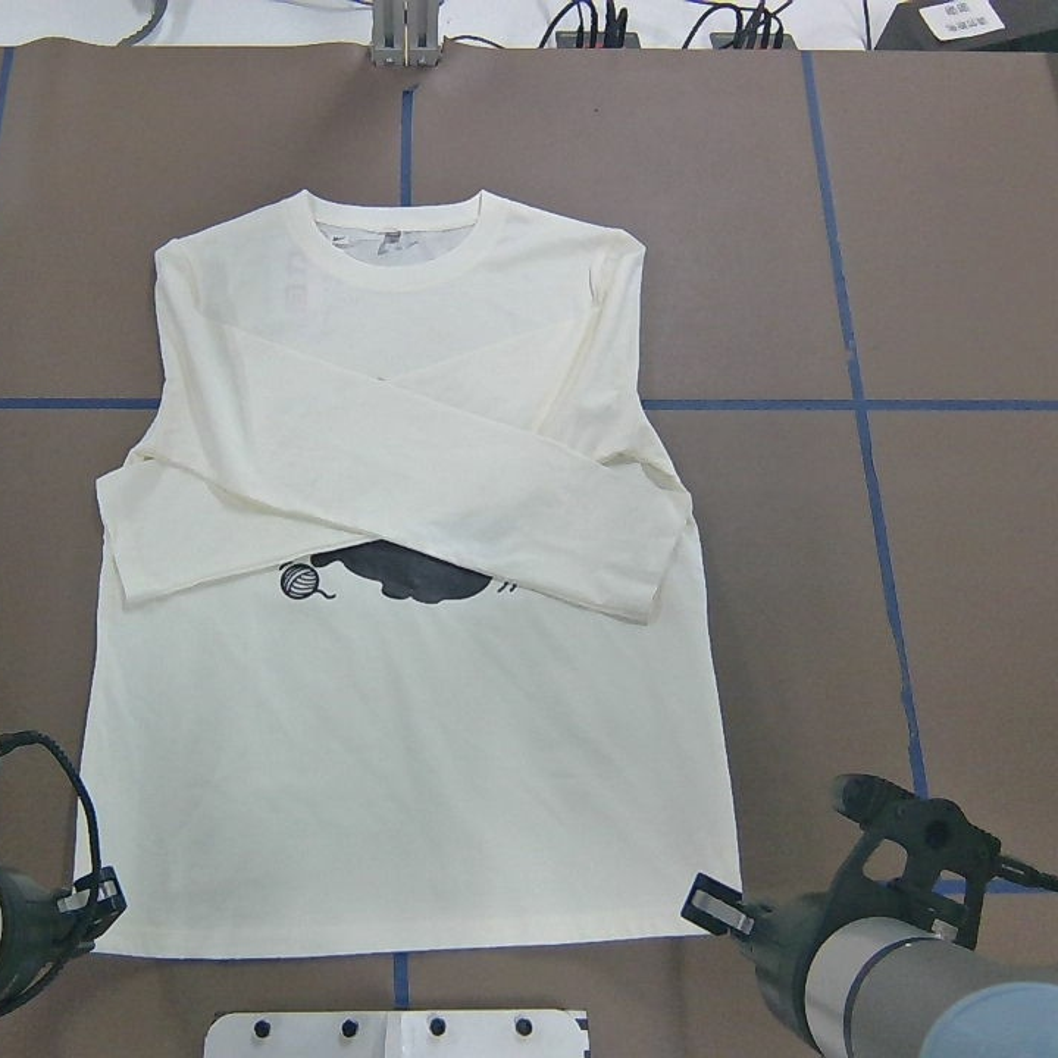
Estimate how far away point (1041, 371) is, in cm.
92.2
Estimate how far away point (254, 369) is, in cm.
90.4
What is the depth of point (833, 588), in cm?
84.6
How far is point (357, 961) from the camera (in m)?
0.738
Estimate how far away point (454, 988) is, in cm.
73.4
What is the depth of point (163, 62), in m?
1.032
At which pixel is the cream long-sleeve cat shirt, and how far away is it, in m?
(394, 538), 0.849 m
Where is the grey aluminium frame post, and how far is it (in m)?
(404, 33), 0.990 m
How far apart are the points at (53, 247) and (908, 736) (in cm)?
84.8
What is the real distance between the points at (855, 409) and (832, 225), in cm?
19.8
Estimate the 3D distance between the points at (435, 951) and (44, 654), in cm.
38.1
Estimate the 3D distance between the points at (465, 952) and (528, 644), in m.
0.234
